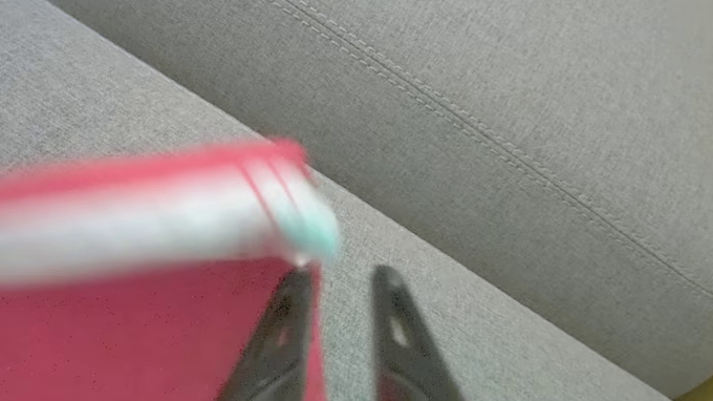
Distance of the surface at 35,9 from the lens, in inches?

It's about 7.9 in away.

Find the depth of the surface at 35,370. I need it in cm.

Its depth is about 13.0 cm.

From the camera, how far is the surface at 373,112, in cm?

The camera is 33.0 cm from the surface at 373,112.

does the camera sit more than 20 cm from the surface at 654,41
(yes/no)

yes

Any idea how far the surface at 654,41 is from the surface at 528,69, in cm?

Roughly 14.9 cm in a straight line.

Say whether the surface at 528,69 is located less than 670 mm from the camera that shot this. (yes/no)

yes

